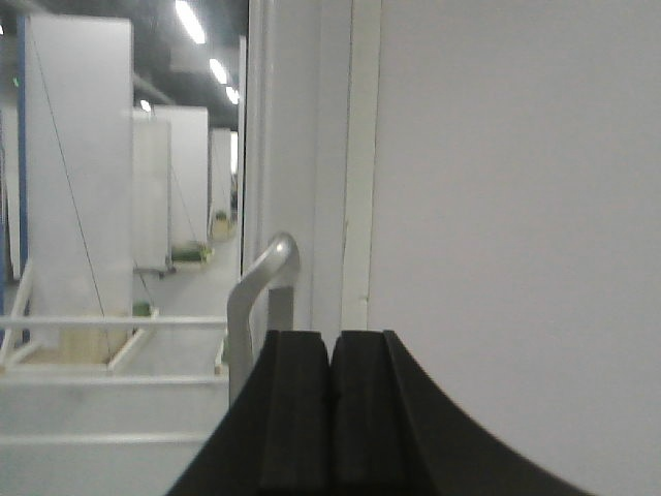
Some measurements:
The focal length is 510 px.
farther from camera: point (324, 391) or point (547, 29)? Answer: Point (547, 29).
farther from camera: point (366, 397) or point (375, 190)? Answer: Point (375, 190).
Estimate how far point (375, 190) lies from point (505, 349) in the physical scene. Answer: About 23.6 cm.
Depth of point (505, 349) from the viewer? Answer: About 58.0 cm.
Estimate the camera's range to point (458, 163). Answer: About 54.4 cm.
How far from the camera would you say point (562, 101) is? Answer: About 54.7 cm.
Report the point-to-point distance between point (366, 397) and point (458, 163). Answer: About 48.1 cm.
